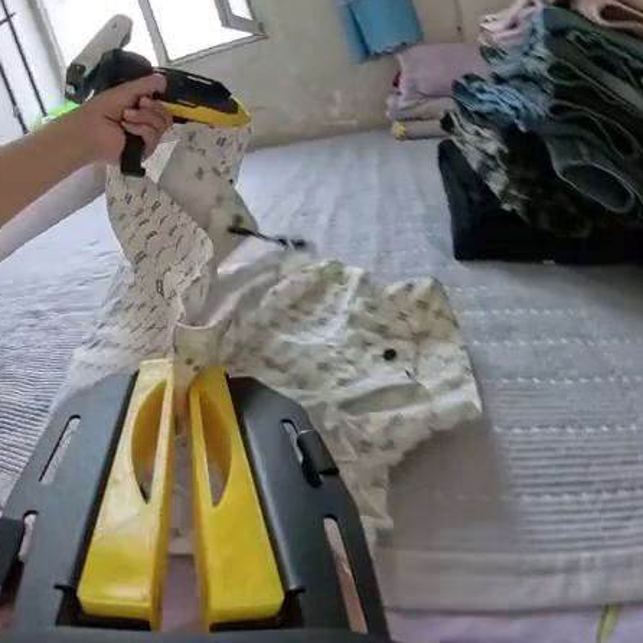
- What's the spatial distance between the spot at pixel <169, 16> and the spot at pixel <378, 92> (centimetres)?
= 118.4
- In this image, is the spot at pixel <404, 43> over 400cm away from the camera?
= No
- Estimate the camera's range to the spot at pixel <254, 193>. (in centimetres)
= 118.4
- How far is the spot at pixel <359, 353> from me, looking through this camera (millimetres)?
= 415
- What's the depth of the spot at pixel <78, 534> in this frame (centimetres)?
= 5.5
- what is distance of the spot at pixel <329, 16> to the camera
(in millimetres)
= 1637
